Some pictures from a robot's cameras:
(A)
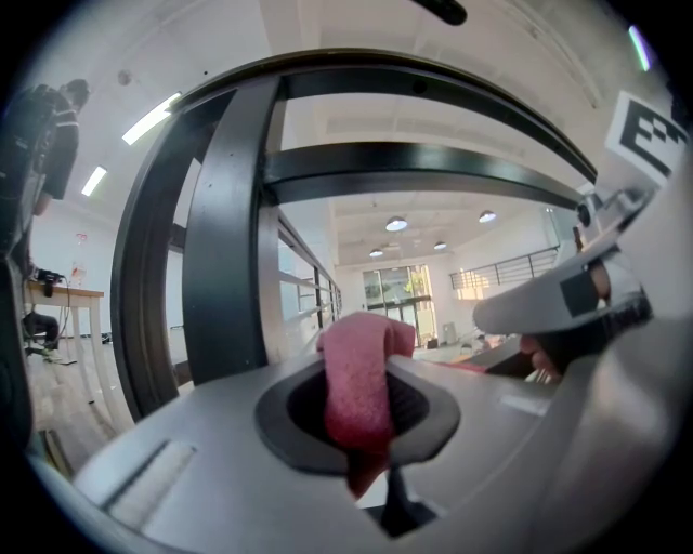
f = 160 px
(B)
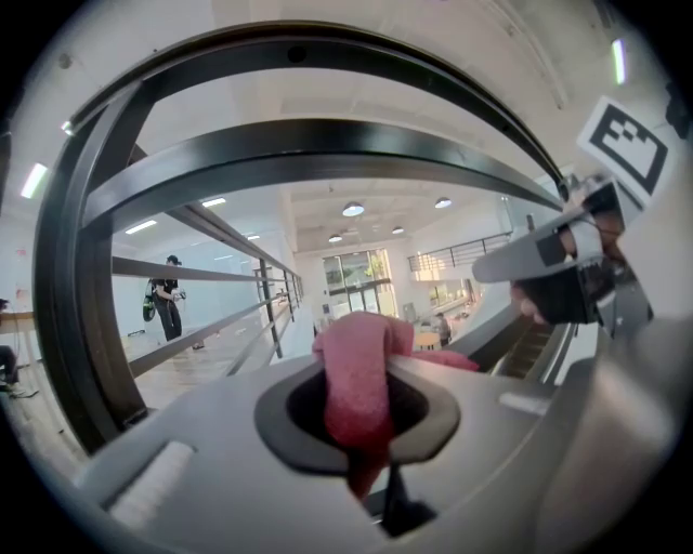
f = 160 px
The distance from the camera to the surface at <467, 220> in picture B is 488.0 cm.
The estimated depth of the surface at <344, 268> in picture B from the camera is 746.0 cm.
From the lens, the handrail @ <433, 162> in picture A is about 10.9 cm away.
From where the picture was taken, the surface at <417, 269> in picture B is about 715.0 cm away.
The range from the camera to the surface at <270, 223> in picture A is 11.5 cm.
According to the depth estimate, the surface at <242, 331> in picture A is 8.1 cm from the camera.
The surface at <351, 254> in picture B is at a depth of 754.4 cm.
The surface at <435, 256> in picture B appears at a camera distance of 625.6 cm.
